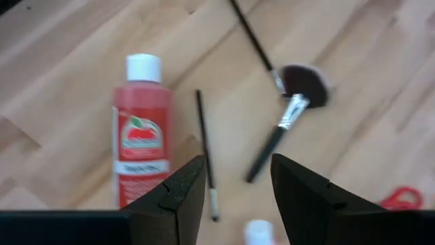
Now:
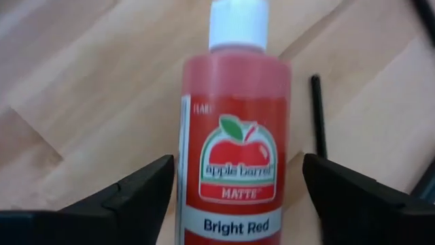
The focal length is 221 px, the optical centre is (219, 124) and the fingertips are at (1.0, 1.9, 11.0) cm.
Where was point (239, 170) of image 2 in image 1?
[141, 142]
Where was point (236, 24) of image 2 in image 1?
[141, 70]
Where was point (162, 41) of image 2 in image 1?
[103, 72]
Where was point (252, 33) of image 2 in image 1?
[150, 74]
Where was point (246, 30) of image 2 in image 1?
[146, 73]
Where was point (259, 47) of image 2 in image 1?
[154, 81]
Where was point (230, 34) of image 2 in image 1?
[138, 75]
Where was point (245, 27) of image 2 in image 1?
[146, 72]
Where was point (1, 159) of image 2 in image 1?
out of view
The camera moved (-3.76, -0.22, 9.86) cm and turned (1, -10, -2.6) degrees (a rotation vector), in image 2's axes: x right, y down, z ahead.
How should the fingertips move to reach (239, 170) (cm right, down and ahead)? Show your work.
In image 1: (141, 142)
Lens distortion: small
With the camera's turn undone = (141, 142) rotated by (-1, 10, 2.6) degrees = (181, 142)
Parallax in x = 181 - 239 = -58 px
Pixels from centre = 181 - 219 = -38 px
Depth = (focal length · move right - pixels from centre · move ahead) / parallax = (221 · (-3.76) - (-38) · 9.86) / (-58) = (-830.96 - (-374.68)) / (-58) = -456.28 / (-58) = 7.9 cm
Right of the camera = (x - centre x) · depth / focal length = (239 - 219) · 7.9 / 221 = 0.7 cm
Down from the camera = (y - centre y) · depth / focal length = (170 - 124) · 7.9 / 221 = 1.6 cm
Offset = (right, down, depth) - fingertips = (0.7, 1.6, 7.9) - (1.0, 1.9, 11.0) = (-0.3, -0.3, -3.1) cm
Is that point where the fingertips would close? maybe
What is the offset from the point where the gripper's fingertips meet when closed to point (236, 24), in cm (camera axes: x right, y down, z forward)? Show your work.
In image 1: (141, 70)
Lens distortion: small
With the camera's turn undone = (141, 70) rotated by (-1, 10, 2.6) degrees = (185, 74)
Parallax in x = 185 - 236 = -51 px
Pixels from centre = 185 - 219 = -34 px
Depth = (focal length · move right - pixels from centre · move ahead) / parallax = (221 · (-3.76) - (-34) · 9.86) / (-51) = (-830.96 - (-335.24)) / (-51) = -495.72 / (-51) = 9.7 cm
Right of the camera = (x - centre x) · depth / focal length = (236 - 219) · 9.7 / 221 = 0.7 cm
Down from the camera = (y - centre y) · depth / focal length = (24 - 124) · 9.7 / 221 = -4.4 cm
Offset = (right, down, depth) - fingertips = (0.7, -4.4, 9.7) - (1.0, 1.9, 11.0) = (-0.3, -6.3, -1.3) cm
Is that point where the fingertips would close? no
